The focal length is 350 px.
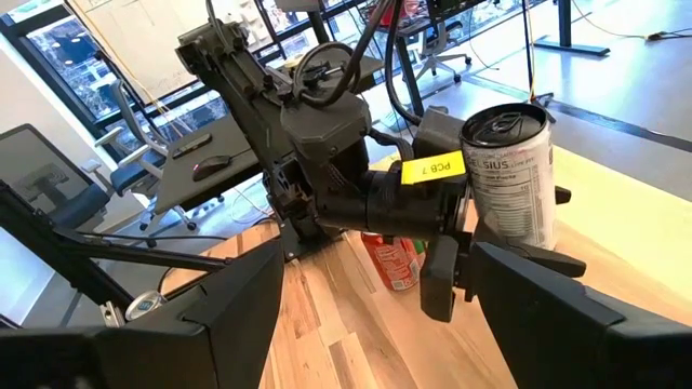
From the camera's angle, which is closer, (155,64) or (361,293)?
(361,293)

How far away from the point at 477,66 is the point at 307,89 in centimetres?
330.3

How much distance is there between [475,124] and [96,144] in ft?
11.366

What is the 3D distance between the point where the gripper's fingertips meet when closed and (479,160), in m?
0.133

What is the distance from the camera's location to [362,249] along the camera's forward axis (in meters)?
0.648

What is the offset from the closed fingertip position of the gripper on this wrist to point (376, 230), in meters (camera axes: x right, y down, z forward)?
(0.010, 0.012, 0.188)

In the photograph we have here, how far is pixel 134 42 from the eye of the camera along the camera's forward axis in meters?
2.643

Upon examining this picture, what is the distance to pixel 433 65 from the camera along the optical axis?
3.216 m

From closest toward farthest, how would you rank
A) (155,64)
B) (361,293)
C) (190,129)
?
(361,293) < (155,64) < (190,129)

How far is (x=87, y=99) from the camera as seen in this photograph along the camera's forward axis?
304.3 cm

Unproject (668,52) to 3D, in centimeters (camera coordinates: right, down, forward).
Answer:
(209.6, -94.2, 230.9)

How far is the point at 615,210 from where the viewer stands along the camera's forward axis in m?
0.333

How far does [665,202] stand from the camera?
32.0 centimetres

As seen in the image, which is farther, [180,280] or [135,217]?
[135,217]

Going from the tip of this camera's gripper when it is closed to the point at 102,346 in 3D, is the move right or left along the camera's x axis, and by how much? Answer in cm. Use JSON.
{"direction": "left", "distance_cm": 3.7}

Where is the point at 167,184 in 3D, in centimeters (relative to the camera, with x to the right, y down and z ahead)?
(-59.2, -3.2, 110.8)

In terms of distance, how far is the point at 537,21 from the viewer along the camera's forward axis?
3.345 meters

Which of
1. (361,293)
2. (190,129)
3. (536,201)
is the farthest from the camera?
(190,129)

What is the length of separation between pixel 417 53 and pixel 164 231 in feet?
8.624

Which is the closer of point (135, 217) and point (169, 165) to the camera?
point (169, 165)

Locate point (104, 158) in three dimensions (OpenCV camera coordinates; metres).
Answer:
(-2.178, -0.314, 3.038)

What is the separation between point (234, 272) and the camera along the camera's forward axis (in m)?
0.079

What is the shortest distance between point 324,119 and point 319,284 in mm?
421

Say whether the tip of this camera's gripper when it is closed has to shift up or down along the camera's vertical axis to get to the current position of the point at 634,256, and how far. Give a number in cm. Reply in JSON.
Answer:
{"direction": "down", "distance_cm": 3.4}

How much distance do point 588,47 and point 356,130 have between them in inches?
129.62

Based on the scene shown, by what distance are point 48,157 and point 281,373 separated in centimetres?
302.2

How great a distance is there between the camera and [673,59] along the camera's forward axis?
7.317ft
